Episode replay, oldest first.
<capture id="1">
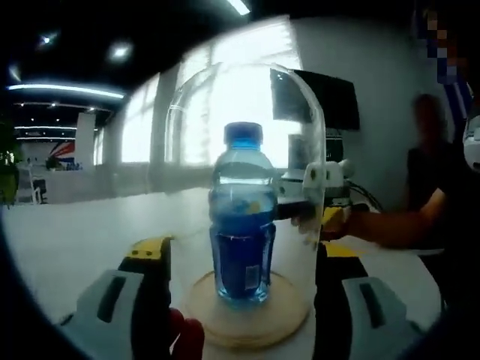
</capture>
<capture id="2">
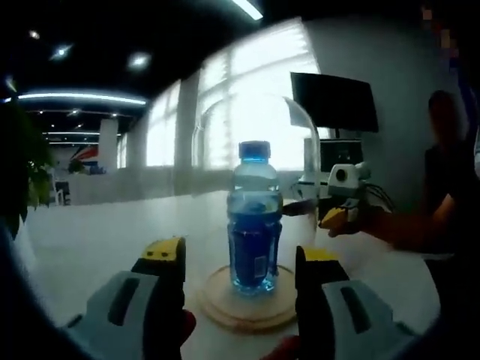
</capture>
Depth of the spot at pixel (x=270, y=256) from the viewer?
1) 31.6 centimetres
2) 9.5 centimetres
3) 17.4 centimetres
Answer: 3)
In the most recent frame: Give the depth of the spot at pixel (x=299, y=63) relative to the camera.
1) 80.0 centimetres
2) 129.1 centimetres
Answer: 2)
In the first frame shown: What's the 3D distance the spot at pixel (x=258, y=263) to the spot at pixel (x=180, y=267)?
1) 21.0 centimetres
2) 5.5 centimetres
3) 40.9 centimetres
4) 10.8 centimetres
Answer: 1)
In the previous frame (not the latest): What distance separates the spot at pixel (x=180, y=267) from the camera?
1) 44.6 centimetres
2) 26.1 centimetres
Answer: 2)
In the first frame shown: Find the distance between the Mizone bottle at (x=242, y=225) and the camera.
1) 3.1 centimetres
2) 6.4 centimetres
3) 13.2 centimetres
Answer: 3)
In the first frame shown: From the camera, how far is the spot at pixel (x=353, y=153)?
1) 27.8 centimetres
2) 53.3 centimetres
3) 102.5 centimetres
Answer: 3)
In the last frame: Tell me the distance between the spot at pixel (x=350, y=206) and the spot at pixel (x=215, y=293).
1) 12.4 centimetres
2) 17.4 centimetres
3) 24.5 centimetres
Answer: 3)
